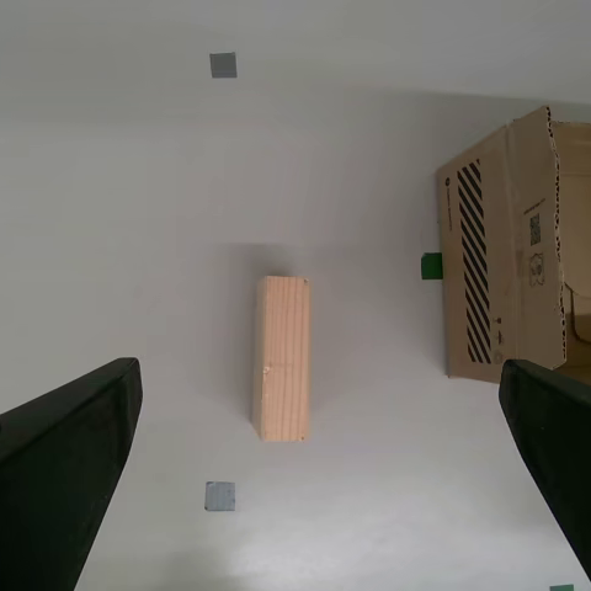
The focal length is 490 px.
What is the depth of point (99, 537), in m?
0.397
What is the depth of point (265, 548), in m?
0.415
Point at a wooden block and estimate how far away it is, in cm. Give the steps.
Position in the image: (282, 374)
Endpoints: (281, 277), (281, 440)
Size in pixels = 440 - 277 = 163 px
Physical size: about 12.2 cm
Depth = focal length * physical size / size in pixels = 490 * 12.2 / 163 = 36.7 cm
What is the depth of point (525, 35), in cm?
48.2
